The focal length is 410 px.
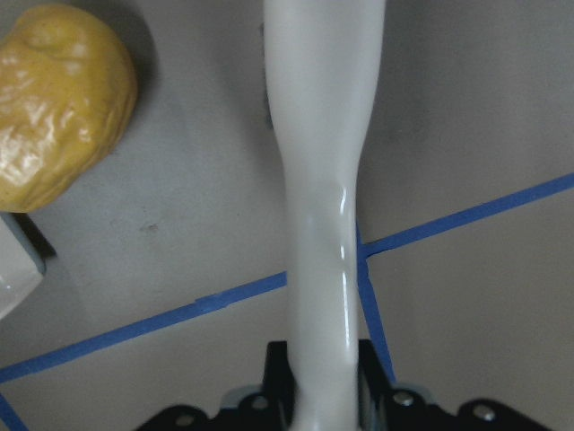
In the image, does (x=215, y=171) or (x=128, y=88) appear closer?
(x=128, y=88)

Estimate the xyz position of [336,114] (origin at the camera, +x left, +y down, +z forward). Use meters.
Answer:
(-0.015, -0.034, 0.143)

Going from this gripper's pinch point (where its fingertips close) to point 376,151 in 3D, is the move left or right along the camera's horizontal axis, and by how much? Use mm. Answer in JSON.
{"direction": "right", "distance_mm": 37}

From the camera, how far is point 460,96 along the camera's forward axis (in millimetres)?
232

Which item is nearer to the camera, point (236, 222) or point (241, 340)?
point (236, 222)

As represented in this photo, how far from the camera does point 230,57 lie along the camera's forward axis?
205mm

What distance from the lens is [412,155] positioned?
23.9 cm

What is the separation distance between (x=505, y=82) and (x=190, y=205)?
189 mm

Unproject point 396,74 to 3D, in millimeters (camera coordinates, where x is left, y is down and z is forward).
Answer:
(-56, -74, 221)

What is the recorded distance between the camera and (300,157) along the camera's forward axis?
5.77 inches

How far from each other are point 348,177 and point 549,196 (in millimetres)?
186

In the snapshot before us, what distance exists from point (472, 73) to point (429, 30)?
35 millimetres

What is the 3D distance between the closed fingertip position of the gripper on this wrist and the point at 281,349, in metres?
0.023

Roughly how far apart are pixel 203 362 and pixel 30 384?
10.3cm

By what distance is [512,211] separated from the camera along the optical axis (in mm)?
264

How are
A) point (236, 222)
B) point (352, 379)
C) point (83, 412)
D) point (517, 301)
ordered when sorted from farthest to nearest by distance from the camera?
point (517, 301)
point (83, 412)
point (236, 222)
point (352, 379)

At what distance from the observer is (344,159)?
0.146 m

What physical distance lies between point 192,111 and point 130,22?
0.048 m

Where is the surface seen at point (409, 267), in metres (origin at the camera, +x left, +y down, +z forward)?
(-0.075, 0.035, 0.265)

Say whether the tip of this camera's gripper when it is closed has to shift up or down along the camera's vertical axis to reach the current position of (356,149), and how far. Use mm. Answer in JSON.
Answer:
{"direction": "up", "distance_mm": 83}

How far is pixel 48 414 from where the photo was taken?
0.849ft

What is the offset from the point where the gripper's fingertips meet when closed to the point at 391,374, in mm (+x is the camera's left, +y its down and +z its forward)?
(-59, 55, 135)

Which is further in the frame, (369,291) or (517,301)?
(517,301)

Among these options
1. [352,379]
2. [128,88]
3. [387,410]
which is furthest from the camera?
[128,88]

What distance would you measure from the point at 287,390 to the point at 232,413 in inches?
1.05

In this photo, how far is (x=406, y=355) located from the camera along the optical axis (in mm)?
290

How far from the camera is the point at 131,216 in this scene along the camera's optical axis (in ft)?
0.735
